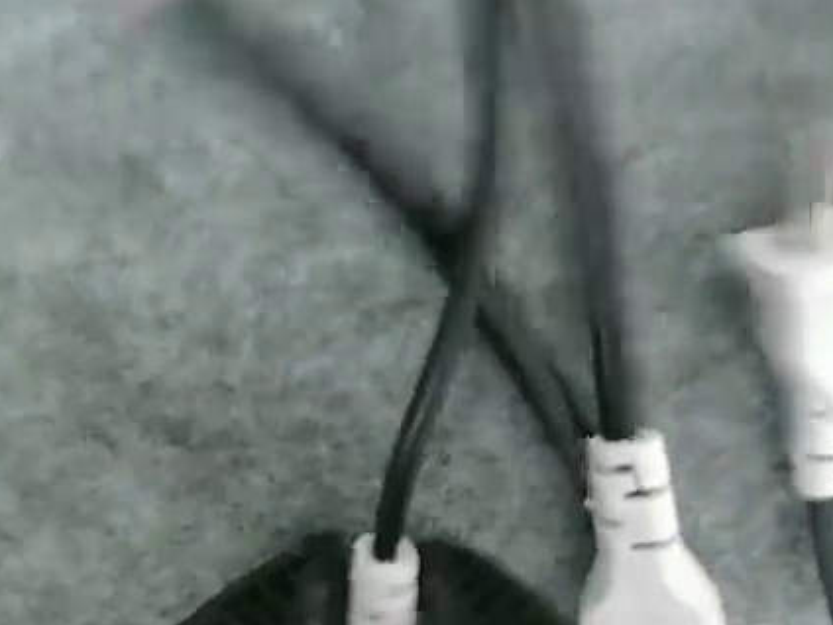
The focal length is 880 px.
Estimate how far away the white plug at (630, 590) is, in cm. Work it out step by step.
True span ≈ 1.7 cm
Endpoints: (581, 610), (697, 564)
Span in the image = √((697 - 581)² + (610 - 564)²) = 125 px
Depth = focal length × true span / span in the image = 880 × 1.7 / 125 = 12.0 cm
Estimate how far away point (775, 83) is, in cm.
10.5
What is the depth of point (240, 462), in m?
0.11
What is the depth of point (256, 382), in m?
0.11
